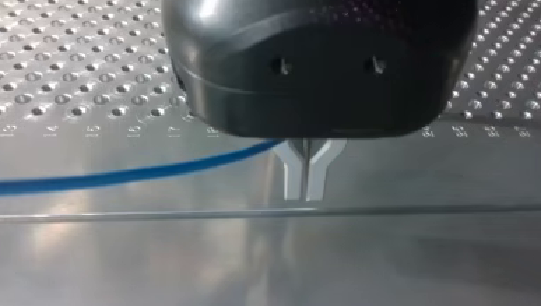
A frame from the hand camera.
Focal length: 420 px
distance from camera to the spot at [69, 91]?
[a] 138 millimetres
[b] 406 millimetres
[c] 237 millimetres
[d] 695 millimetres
c
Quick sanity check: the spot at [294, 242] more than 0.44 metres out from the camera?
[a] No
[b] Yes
a
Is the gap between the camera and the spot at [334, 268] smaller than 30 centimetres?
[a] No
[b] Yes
b
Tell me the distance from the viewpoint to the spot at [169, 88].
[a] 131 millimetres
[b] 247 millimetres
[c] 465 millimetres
b
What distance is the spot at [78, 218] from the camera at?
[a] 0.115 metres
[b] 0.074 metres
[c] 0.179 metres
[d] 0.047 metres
c
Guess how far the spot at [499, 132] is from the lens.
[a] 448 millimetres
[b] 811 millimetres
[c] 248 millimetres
c
